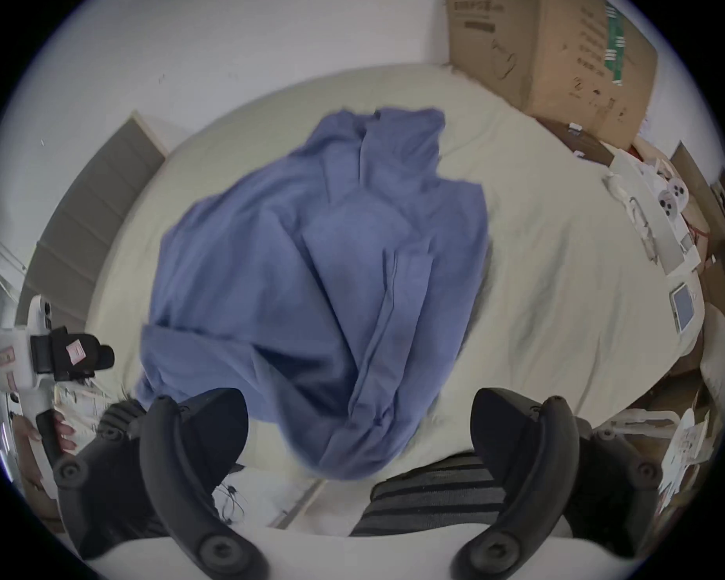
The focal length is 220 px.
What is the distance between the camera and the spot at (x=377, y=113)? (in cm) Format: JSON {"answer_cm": 32.8}
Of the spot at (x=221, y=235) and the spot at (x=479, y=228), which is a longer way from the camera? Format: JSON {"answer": "spot at (x=221, y=235)"}
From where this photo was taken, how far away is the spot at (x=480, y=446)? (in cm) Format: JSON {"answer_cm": 7.2}
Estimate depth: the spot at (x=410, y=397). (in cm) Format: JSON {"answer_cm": 15.9}
